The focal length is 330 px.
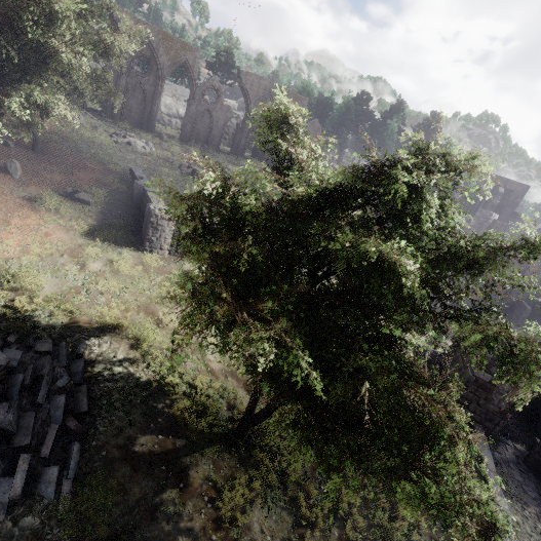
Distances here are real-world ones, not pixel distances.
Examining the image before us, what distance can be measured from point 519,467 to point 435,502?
14887 mm

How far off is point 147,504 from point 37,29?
16.0 meters

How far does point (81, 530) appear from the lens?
270 inches

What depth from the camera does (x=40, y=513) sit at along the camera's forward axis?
6906mm

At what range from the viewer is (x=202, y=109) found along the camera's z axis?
128 feet

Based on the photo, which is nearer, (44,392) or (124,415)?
(44,392)

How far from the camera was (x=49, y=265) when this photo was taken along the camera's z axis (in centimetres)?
1335

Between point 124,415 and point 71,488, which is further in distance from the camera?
point 124,415

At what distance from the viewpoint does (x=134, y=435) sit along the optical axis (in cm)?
902

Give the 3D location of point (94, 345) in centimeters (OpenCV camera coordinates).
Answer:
(-612, 260, 1103)

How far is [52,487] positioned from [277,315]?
691cm

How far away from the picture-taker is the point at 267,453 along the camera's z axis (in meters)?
10.7

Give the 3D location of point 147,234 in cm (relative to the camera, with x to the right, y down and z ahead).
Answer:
(-647, -187, 1684)

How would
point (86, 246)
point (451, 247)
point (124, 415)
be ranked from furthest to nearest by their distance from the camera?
point (86, 246)
point (124, 415)
point (451, 247)

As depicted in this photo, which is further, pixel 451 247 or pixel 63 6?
pixel 63 6

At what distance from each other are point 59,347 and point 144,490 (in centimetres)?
514

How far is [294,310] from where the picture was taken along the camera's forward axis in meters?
5.83

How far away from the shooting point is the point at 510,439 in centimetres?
1738

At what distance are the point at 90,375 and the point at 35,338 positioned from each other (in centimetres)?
232

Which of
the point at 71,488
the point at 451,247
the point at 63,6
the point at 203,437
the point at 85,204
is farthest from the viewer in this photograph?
the point at 85,204

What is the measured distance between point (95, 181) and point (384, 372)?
2192 cm

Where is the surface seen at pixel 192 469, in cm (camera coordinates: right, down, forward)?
(-222, 561, 903)

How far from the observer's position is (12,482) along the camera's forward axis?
22.5 feet
